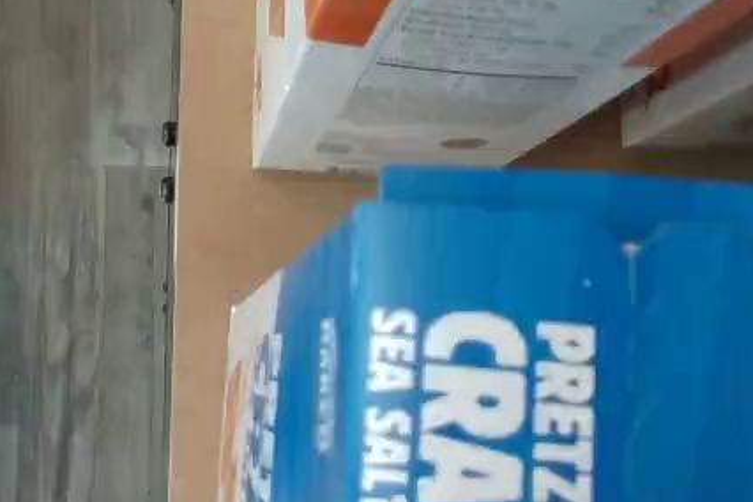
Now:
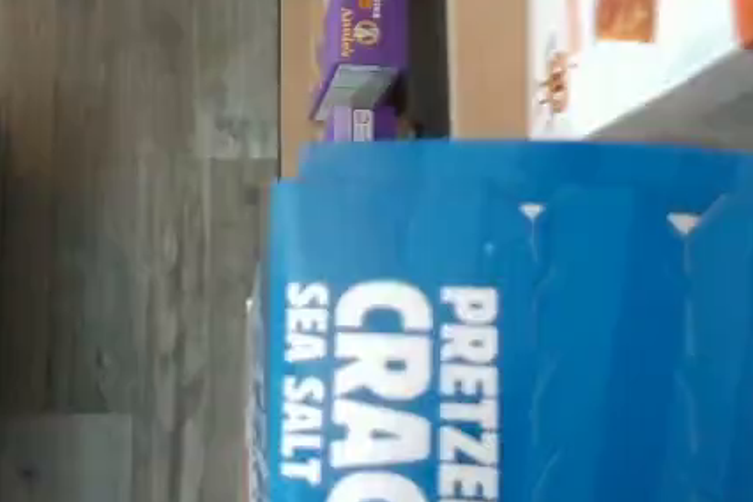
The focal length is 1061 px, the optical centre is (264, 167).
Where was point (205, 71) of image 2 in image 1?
[102, 78]
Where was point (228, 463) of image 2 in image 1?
[117, 475]
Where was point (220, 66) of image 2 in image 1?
[117, 73]
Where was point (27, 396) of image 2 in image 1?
out of view
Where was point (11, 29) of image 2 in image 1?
out of view
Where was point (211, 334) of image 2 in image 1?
[102, 344]
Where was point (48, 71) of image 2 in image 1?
out of view
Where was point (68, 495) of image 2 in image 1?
out of view
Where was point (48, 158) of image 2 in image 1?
out of view
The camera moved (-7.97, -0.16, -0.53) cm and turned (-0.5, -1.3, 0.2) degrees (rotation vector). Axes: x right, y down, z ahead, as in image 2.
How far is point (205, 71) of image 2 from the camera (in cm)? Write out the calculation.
Same point in image 1: (102, 78)
Lens distortion: small
With the camera's turn undone = (102, 78) rotated by (0.5, 1.3, -0.2) degrees = (126, 69)
Disparity in x = 126 - 205 = -79 px
Pixels from centre = 126 - 264 = -138 px
Depth = (focal length × move right - pixels from centre × move ahead) / disparity = (1061 × (-7.97) - (-138) × (-0.53)) / (-79) = (-8456.17 - 73.14) / (-79) = -8529.31 / (-79) = 108.0 cm
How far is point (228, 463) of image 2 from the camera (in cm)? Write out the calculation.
Same point in image 1: (117, 475)
Lens distortion: small
With the camera's turn undone = (117, 475) rotated by (0.5, 1.3, -0.2) degrees = (143, 465)
Disparity in x = 143 - 228 = -85 px
Pixels from centre = 143 - 264 = -121 px
Depth = (focal length × move right - pixels from centre × move ahead) / disparity = (1061 × (-7.97) - (-121) × (-0.53)) / (-85) = (-8456.17 - 64.13) / (-85) = -8520.3 / (-85) = 100.2 cm
